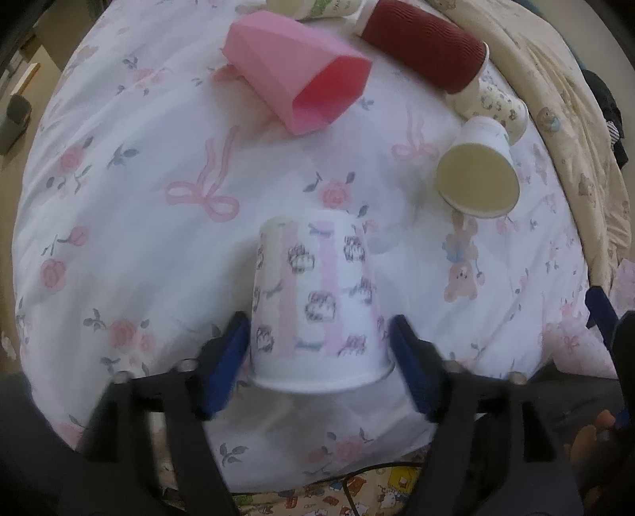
the floral bed sheet at (131, 222) camera depth: 11.1 centimeters.
the surface at (420, 203) camera depth: 17.8 centimeters.
the surface at (476, 125) camera depth: 15.3 centimeters.
